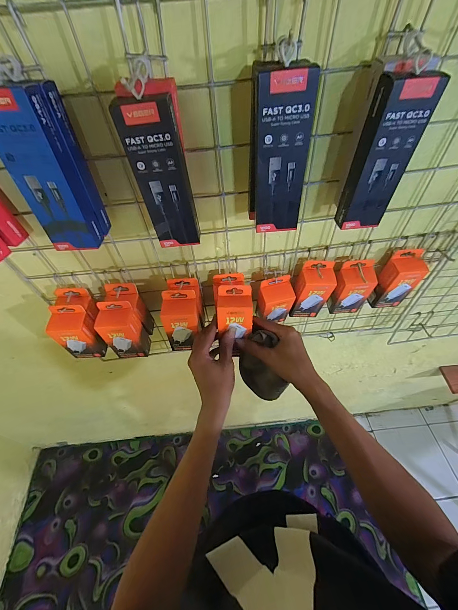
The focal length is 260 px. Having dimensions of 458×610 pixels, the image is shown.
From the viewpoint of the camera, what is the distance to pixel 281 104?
8.84 inches

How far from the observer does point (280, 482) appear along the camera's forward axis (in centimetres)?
117.2

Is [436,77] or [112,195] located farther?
[112,195]

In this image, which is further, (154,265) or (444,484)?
(444,484)

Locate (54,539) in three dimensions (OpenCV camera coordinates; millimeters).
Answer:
(-700, 942, 1029)

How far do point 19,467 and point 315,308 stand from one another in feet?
4.58

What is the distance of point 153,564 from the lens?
0.967ft

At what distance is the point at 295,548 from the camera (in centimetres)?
32.1

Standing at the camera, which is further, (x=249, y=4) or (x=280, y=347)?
(x=280, y=347)

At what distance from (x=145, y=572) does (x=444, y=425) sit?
163.7 cm

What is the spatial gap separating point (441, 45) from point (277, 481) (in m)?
1.41

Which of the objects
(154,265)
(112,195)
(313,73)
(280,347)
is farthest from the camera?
(154,265)

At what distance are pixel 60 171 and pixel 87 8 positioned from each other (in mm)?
134

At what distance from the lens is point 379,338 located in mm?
735

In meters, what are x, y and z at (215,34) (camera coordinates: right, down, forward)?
(-0.013, -0.247, 0.234)

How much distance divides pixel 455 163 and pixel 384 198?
0.470 ft

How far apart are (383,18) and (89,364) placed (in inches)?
32.51

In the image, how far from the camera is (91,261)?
42.1 centimetres

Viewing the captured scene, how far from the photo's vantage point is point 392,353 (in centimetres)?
82.6

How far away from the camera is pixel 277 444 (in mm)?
1264

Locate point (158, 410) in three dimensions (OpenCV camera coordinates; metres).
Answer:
(-0.303, 0.455, 1.099)

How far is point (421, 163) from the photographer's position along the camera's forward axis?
0.35 m

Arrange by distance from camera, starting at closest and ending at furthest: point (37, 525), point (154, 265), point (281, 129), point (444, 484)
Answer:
point (281, 129) → point (154, 265) → point (37, 525) → point (444, 484)
